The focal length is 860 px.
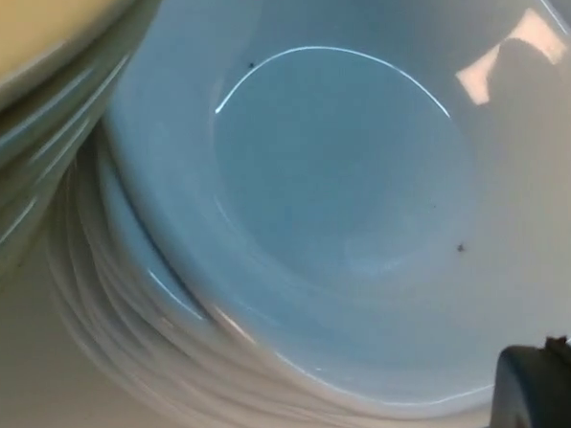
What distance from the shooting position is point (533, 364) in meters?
0.112

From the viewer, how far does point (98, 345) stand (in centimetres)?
20.9

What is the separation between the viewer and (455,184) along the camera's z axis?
21.6 cm

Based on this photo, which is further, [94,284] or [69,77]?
[94,284]

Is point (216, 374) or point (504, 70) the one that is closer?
point (216, 374)

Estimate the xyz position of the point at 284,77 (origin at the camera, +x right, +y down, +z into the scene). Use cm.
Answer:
(0.0, -3.4, 21.5)

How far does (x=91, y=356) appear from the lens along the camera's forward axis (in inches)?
8.41

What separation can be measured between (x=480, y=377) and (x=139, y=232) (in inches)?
2.85

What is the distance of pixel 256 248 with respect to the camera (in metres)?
0.185

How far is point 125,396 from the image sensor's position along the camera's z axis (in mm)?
217

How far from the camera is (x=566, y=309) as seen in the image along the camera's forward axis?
0.187m

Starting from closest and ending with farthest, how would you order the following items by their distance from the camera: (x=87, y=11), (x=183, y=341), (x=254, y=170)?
(x=87, y=11)
(x=183, y=341)
(x=254, y=170)

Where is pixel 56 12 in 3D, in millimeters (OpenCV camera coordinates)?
(-20, -18, 75)

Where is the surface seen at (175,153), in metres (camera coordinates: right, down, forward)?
(-0.023, -0.012, 0.176)

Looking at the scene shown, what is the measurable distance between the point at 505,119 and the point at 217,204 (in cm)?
8.0

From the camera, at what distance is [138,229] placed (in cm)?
16.2

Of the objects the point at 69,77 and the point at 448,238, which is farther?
the point at 448,238

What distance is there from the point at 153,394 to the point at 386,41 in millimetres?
108

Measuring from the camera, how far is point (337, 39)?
0.224 meters

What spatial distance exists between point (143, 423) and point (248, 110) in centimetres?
8.2

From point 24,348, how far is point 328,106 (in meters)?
0.096

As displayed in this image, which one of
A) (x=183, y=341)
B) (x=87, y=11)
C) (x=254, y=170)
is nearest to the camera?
(x=87, y=11)

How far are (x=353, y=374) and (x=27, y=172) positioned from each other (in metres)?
0.085
